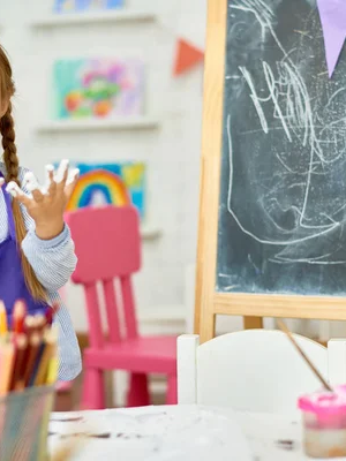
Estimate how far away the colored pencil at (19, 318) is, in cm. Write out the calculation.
Edge pixels: (21, 299), (16, 332)
True span across the line of sight ≈ 3.4 cm
Apparent span = √((21 − 16)² + (332 − 299)²) = 33 px
Focal length ≈ 1460 px
Distance = focal length × true span ÷ apparent span = 1460 × 3.4 ÷ 33 = 150.4 cm
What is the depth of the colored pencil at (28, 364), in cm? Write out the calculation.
Edge pixels: (37, 332), (21, 389)
True span across the line of sight ≈ 5.9 cm
Apparent span = √((37 − 21)² + (389 − 332)²) = 59 px
Distance = focal length × true span ÷ apparent span = 1460 × 5.9 ÷ 59 = 146.0 cm
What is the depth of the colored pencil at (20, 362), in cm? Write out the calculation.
Edge pixels: (21, 333), (17, 388)
True span across the line of sight ≈ 5.5 cm
Apparent span = √((21 − 17)² + (388 − 333)²) = 55 px
Distance = focal length × true span ÷ apparent span = 1460 × 5.5 ÷ 55 = 146.0 cm
